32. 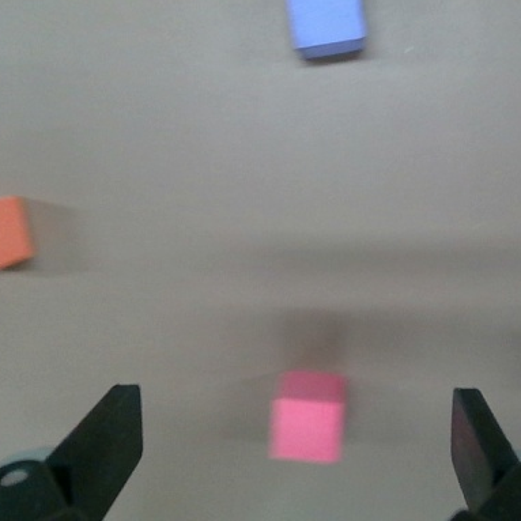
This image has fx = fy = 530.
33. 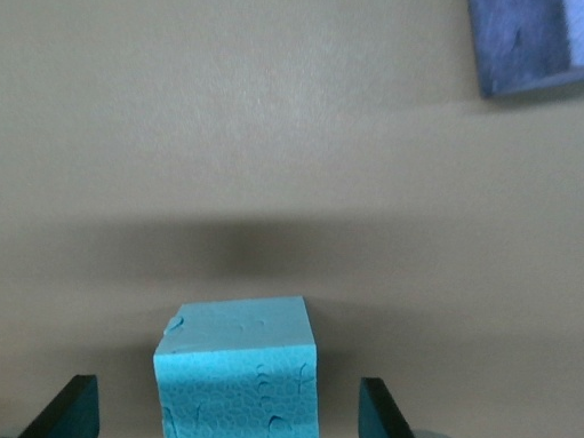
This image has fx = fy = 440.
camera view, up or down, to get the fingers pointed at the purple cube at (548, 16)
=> Up
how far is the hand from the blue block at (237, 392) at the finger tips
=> 0.4 inches
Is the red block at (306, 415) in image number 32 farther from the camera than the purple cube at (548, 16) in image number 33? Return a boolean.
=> True
